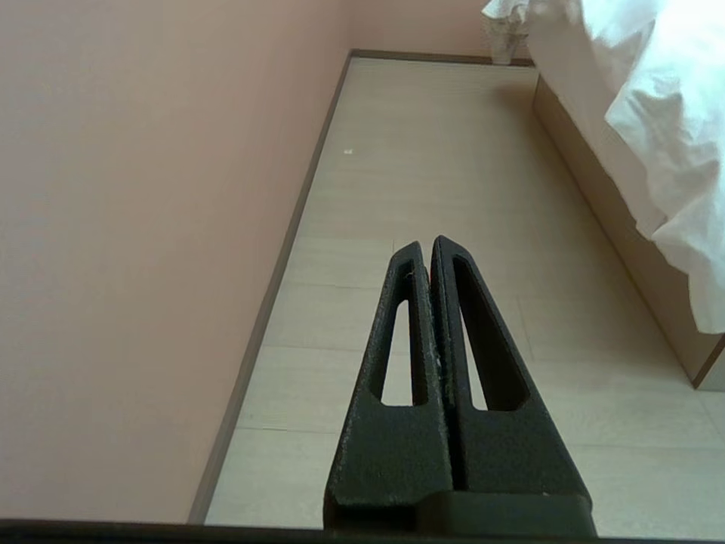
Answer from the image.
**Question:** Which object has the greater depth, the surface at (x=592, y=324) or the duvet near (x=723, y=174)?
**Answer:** The surface at (x=592, y=324).

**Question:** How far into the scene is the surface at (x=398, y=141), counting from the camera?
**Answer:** About 185 centimetres.

